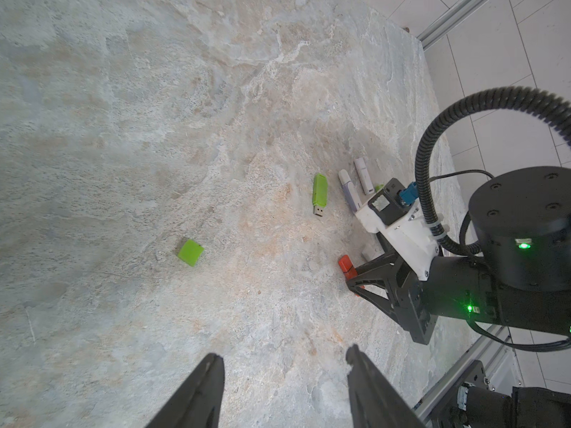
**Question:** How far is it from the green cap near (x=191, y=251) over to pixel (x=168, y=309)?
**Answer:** Just about 4.7 cm.

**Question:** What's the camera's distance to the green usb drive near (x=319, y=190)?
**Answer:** Around 31.3 cm.

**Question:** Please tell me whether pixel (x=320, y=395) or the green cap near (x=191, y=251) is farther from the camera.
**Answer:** Pixel (x=320, y=395) is farther.

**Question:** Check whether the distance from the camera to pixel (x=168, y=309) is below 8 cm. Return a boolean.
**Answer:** False

